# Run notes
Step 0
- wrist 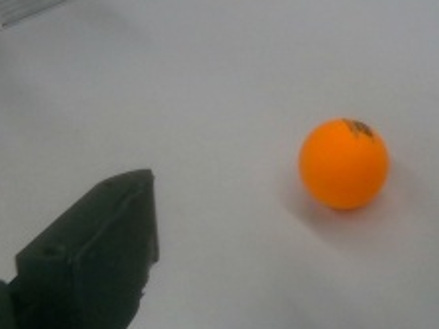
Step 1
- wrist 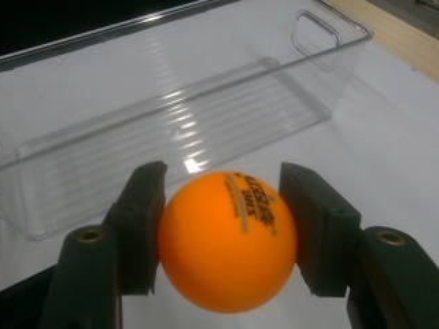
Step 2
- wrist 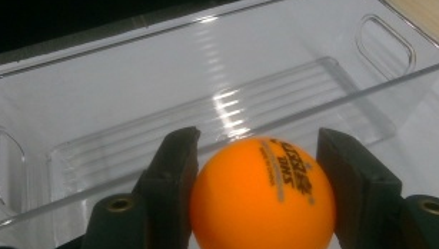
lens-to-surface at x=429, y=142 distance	8.8 inches
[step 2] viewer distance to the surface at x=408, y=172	8.2 inches
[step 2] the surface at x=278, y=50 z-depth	10.2 inches
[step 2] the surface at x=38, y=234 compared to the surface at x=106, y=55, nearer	the surface at x=38, y=234
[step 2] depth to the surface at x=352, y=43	9.8 inches
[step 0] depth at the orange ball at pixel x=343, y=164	6.7 inches
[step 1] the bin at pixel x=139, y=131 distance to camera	6.4 inches
